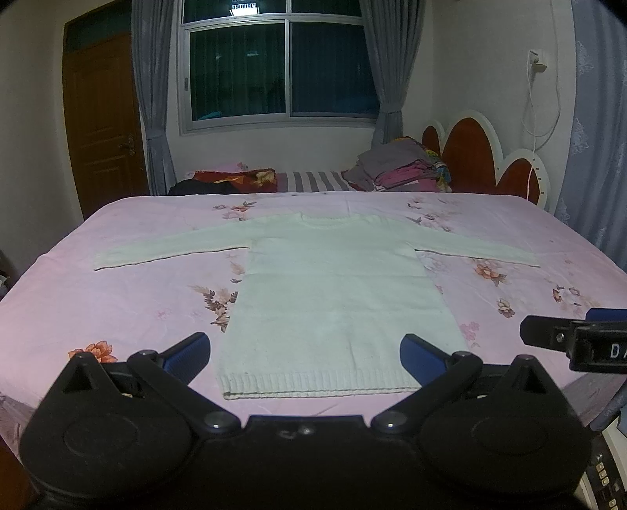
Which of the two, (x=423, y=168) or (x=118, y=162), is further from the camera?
(x=118, y=162)

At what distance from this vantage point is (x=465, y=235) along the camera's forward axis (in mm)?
744

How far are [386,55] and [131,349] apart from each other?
2478 mm

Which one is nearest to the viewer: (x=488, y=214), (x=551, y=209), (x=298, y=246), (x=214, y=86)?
(x=298, y=246)

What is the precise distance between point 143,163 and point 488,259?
2564mm

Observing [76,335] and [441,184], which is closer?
[76,335]

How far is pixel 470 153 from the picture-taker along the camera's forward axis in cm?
158.2

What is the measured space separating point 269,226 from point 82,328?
0.518 metres

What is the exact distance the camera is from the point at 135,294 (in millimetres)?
506

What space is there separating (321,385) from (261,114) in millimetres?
2311

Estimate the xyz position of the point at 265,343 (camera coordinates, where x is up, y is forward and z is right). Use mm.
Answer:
(-114, 419, -63)

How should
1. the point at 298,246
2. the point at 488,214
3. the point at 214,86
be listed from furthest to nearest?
the point at 214,86 → the point at 488,214 → the point at 298,246

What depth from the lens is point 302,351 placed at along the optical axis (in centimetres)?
40.6

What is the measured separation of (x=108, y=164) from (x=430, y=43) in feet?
9.969

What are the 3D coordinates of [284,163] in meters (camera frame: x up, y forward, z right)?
(0.870, 2.335, -0.195)

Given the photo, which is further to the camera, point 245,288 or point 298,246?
point 298,246

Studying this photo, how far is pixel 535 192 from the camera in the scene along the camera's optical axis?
107.4 centimetres

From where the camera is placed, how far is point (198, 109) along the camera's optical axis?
2.072 metres

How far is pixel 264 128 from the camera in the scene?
2.183 meters

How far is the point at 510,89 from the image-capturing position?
3.691 ft

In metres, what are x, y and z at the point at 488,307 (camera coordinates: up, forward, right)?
(-0.078, 0.480, 0.348)

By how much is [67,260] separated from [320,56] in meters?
2.300

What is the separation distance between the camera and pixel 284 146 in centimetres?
226.8
